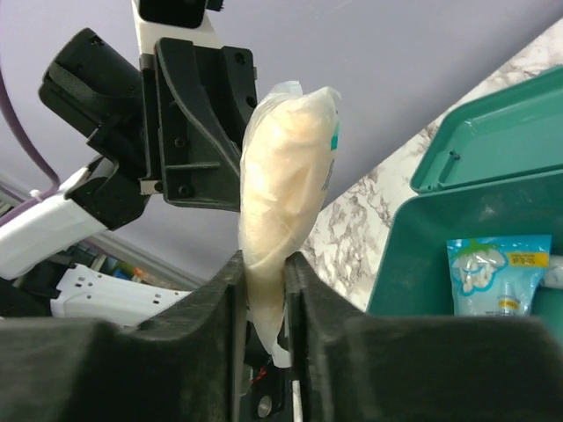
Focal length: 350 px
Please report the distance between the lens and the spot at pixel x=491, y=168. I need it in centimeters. 33.0 cm, roughly.
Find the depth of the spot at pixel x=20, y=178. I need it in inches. The camera is 26.2 in from the spot at pixel x=20, y=178.
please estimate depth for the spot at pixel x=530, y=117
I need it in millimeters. The depth is 348 mm.
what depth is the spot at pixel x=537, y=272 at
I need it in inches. It's 11.6 in away.
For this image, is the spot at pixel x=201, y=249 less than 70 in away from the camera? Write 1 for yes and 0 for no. 1
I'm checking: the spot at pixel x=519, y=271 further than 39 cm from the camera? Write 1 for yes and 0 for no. 0
